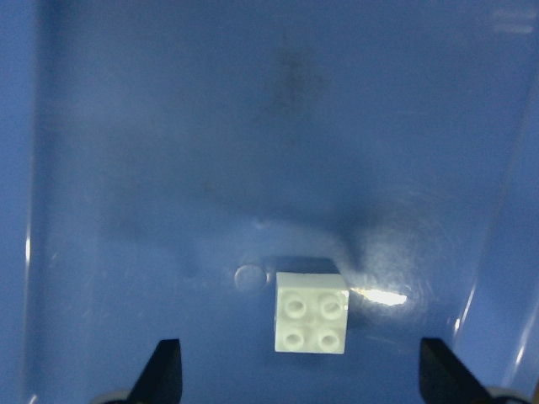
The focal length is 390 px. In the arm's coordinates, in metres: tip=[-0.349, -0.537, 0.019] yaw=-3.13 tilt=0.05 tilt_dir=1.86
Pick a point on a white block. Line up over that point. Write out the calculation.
White block: at (310, 314)
Spot straight below the gripper: (299, 327)
Offset right in the picture ≈ 0.004 m
Offset up in the picture ≈ 0.006 m
Picture right, in the arm's axes = (cos(yaw), sin(yaw)) = (cos(-3.13), sin(-3.13)) = (-1.000, -0.012)
Picture up, in the arm's axes = (-sin(yaw), cos(yaw)) = (0.012, -1.000)
Move = offset right × picture right + offset up × picture up = 0.004 × (-1.000, -0.012) + 0.006 × (0.012, -1.000) = (-0.004, -0.006) m
Goal = tip + move = (-0.349, -0.537) + (-0.004, -0.006) = (-0.353, -0.543) m
Distance to move = √((-0.004)² + (-0.006)²) = 0.007 m
Lined up before moving (within 0.02 m)? 0.007 < 0.02, so yes
